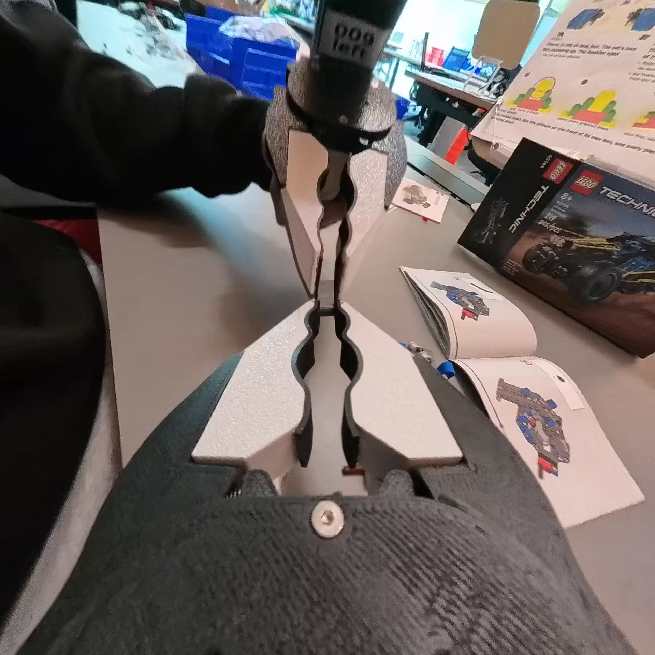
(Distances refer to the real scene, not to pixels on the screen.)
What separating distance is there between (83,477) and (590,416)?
15.06 inches

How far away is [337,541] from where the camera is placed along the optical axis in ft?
0.15

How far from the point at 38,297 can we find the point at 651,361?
611 millimetres

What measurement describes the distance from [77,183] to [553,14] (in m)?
7.18

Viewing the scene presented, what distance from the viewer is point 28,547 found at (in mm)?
145

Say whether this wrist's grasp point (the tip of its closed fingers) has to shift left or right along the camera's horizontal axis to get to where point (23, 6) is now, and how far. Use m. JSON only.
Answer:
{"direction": "left", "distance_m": 0.245}

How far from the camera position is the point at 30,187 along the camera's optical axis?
0.27m

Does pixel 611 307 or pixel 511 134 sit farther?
pixel 511 134

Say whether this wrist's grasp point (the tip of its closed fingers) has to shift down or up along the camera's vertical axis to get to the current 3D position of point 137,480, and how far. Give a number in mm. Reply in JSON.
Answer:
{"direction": "down", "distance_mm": 47}

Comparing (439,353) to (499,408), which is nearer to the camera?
(499,408)

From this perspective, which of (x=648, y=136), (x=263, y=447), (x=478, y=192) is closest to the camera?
(x=263, y=447)

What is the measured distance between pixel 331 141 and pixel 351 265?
9.2 centimetres

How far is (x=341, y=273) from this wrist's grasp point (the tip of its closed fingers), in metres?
0.02

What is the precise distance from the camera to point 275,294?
0.26m

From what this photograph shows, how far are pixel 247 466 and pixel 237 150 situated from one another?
0.27 m

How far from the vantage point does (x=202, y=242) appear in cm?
28.8

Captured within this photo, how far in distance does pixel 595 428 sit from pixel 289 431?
0.944 feet

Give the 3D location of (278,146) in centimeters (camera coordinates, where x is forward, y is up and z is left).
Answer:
(16.2, 10.7, 2.9)

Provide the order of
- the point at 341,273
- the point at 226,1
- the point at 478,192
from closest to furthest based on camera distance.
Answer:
1. the point at 341,273
2. the point at 478,192
3. the point at 226,1

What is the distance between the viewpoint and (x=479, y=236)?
389mm

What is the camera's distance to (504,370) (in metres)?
0.24

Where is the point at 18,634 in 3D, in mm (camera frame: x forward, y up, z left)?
(140, -156, 157)

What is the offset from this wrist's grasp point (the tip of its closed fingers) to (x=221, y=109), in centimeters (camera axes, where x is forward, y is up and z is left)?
(8.2, 17.1, 9.0)

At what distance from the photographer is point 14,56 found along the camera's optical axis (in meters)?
0.21

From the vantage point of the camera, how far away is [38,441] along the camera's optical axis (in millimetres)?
158

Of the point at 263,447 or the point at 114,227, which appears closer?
the point at 263,447

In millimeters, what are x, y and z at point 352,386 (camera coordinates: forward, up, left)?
(83, -18, -8)
